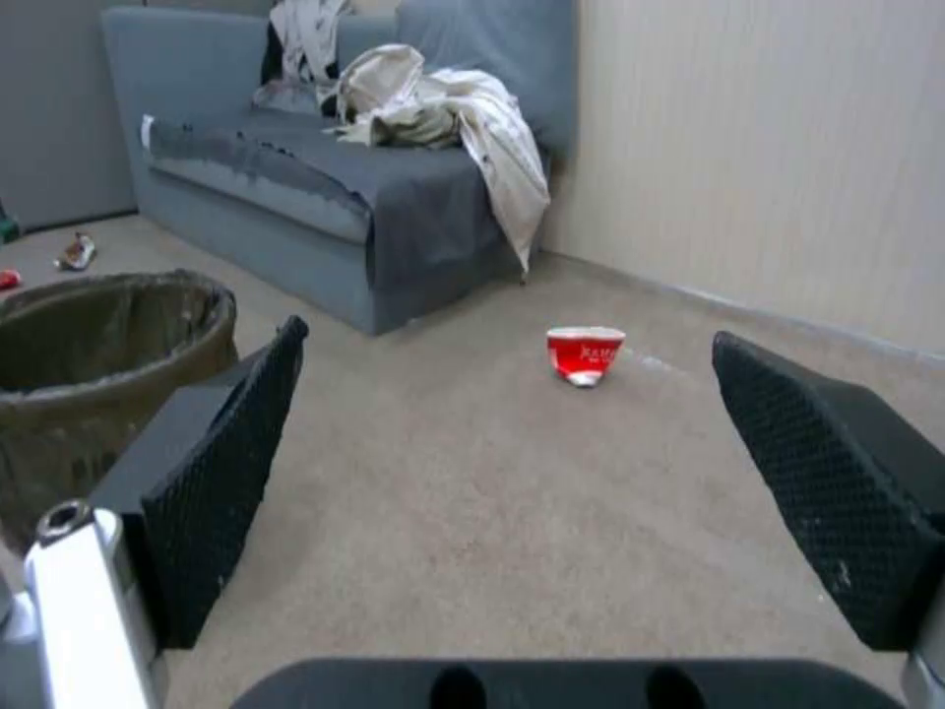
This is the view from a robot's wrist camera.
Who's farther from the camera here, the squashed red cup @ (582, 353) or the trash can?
the squashed red cup
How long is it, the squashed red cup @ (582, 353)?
0.13 metres
